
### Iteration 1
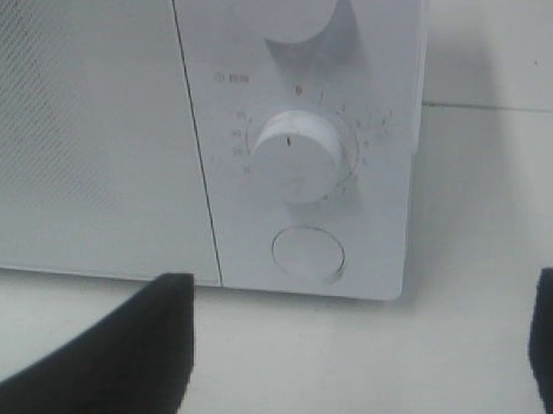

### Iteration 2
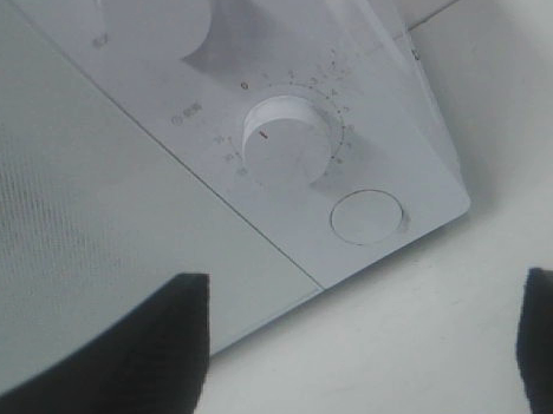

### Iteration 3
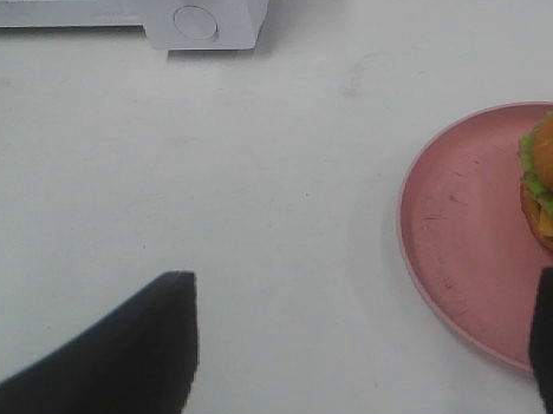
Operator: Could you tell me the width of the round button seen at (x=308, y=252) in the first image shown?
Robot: approx. 0.036 m
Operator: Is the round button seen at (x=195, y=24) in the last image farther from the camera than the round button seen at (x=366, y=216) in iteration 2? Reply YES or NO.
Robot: YES
